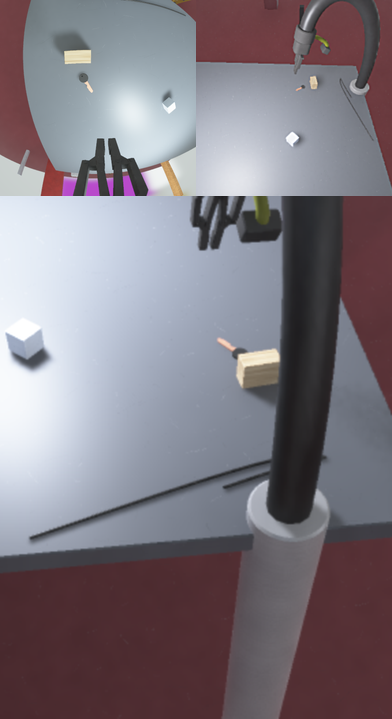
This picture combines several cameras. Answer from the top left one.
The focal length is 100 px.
(1) Looking at this frame, should the TCP go left to align with the key? Write 1 for yes and 0 for no.
Solution: 1
(2) Need the left-right offset of the block near (77, 56) wrt the fingertips. Reply in plain English.
Solution: Measured sideways from the fingers, the position of the block near (77, 56) is 5.0 centimetres to the left.
(3) how far is the key in front of gripper along the direction its pointing
Reply in plain English.
Solution: In the pointing direction, the distance still to close between the jaws and the key is 12.5 centimetres.
(4) How much farther forward along the tool axis is the block near (77, 56) than the fingertips? Reply in plain English.
Solution: Along the tool axis, the block near (77, 56) sits beyond the tool tip by 7.8 centimetres.
